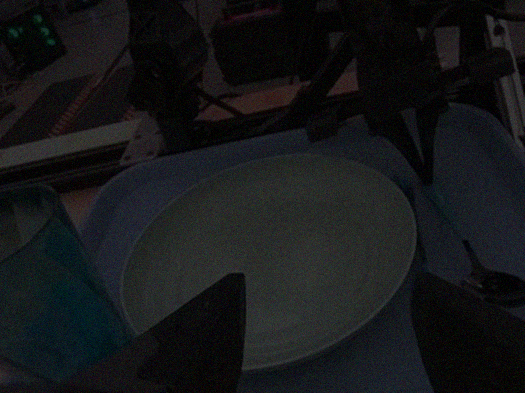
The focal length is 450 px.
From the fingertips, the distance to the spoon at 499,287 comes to 10 inches.
